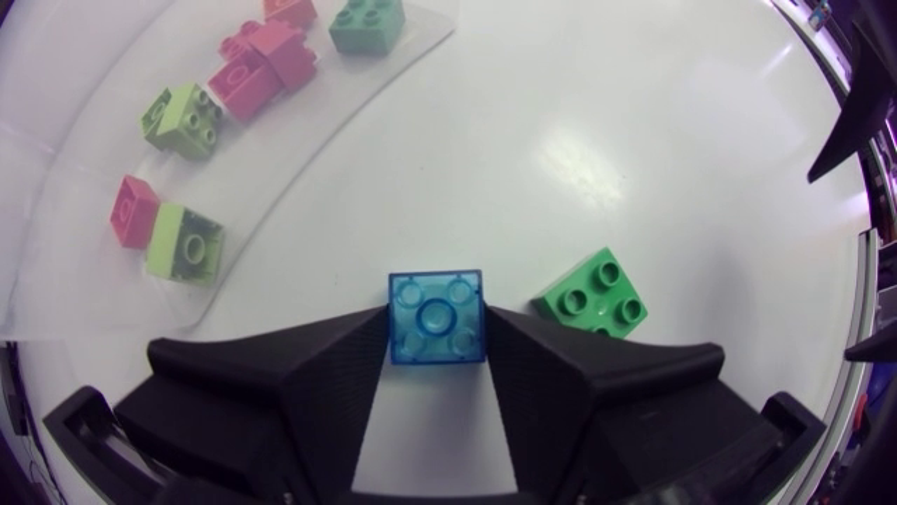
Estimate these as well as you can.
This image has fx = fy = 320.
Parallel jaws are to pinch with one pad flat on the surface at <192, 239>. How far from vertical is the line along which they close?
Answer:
90°
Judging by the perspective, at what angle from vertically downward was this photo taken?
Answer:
11°
